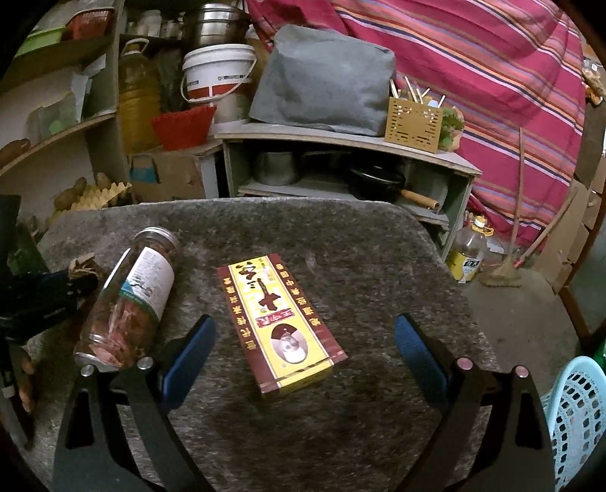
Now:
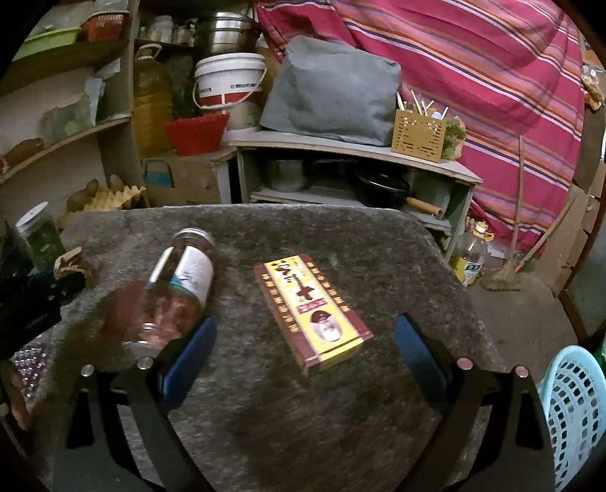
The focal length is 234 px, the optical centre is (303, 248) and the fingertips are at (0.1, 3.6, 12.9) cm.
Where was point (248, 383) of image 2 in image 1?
[202, 403]
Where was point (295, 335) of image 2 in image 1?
[252, 353]
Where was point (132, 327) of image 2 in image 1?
[83, 336]
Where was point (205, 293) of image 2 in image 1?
[162, 299]
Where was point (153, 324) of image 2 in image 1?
[102, 335]
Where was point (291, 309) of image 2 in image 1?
[251, 321]
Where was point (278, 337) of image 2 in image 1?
[238, 352]
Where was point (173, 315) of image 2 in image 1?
[124, 324]
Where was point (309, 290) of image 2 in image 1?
[274, 297]
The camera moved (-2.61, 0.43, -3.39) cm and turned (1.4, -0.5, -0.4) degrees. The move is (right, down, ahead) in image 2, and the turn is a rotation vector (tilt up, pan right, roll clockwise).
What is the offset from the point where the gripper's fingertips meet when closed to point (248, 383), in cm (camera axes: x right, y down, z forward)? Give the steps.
In image 1: (202, 403)
Lens distortion: too large to triangulate
Depth by eye: about 15.1 cm
Right of the camera: about -4.2 cm
Down from the camera: about 10.2 cm
From the fingertips = (right, down, depth) - fingertips = (-4.2, 10.2, 15.1) - (0.1, 3.6, 12.9) = (-4.3, 6.6, 2.2) cm
Between the fingers? no
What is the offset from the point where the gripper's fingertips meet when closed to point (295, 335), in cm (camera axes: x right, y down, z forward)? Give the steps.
In image 1: (252, 353)
Lens distortion: too large to triangulate
Depth by eye: about 16.8 cm
Right of the camera: about -0.7 cm
Down from the camera: about 6.6 cm
From the fingertips = (right, down, depth) - fingertips = (-0.7, 6.6, 16.8) - (0.1, 3.6, 12.9) = (-0.8, 3.0, 3.9) cm
Between the fingers? no
